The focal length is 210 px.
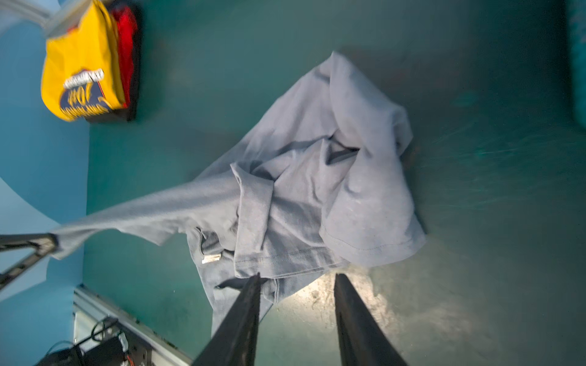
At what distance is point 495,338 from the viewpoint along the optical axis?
7.40 inches

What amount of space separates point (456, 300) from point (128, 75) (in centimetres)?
68.1

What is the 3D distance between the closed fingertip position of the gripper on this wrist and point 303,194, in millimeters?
157

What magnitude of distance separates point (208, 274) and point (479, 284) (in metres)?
0.33

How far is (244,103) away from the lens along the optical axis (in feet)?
1.08

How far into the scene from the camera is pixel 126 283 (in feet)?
1.60

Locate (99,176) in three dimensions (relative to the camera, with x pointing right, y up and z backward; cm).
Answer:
(-53.4, -1.3, -56.3)

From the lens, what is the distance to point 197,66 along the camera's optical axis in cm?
38.5

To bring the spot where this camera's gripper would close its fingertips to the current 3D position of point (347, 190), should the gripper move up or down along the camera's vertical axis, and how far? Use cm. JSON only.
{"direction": "up", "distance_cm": 3.4}

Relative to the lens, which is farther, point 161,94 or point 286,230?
point 161,94

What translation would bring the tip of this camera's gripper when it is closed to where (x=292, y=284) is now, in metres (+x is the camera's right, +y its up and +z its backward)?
(0.000, -0.086, -0.170)

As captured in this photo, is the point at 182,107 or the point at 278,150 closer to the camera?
the point at 278,150

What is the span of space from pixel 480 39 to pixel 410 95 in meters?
0.07

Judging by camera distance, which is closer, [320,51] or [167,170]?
[320,51]

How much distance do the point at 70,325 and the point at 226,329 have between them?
0.96m

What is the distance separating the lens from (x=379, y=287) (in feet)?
0.76

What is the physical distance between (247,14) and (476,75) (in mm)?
323

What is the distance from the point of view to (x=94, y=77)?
16.99 inches

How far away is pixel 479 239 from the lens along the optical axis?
19.4 centimetres

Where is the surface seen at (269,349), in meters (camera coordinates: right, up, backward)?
(-0.035, -0.243, -0.298)

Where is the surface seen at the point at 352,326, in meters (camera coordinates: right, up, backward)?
(0.019, -0.049, -0.068)

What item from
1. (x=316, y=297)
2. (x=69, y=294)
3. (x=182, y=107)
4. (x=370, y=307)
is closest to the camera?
(x=370, y=307)

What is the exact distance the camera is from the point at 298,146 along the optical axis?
265mm

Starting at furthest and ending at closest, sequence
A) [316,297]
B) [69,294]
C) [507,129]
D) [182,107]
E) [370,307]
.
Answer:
[69,294] → [182,107] → [316,297] → [370,307] → [507,129]

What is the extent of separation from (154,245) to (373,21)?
0.53m

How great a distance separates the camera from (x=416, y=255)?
217mm

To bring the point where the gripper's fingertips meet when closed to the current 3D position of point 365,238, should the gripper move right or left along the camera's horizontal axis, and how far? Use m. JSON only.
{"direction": "right", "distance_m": 0.066}
